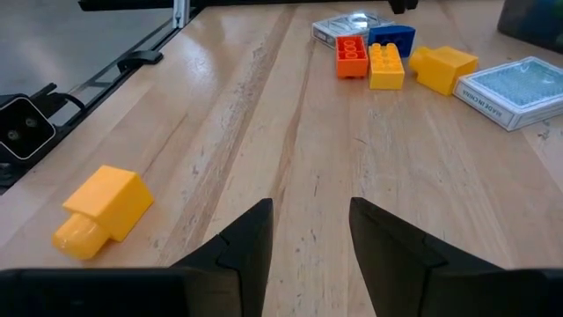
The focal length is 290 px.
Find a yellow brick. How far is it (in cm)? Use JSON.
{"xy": [385, 66], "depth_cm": 29.1}
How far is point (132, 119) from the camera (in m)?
0.295
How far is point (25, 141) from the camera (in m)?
0.246
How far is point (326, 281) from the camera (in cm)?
16.3
